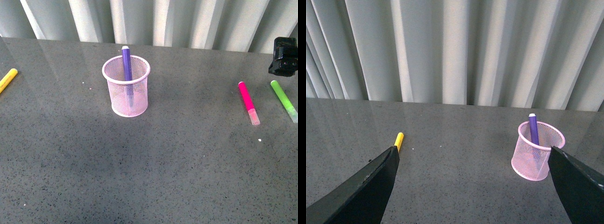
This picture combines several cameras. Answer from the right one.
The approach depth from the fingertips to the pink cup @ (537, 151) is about 19.0 centimeters.
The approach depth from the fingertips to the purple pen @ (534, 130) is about 25.0 centimeters.
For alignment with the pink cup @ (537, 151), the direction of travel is right.
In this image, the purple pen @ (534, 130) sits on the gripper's right.
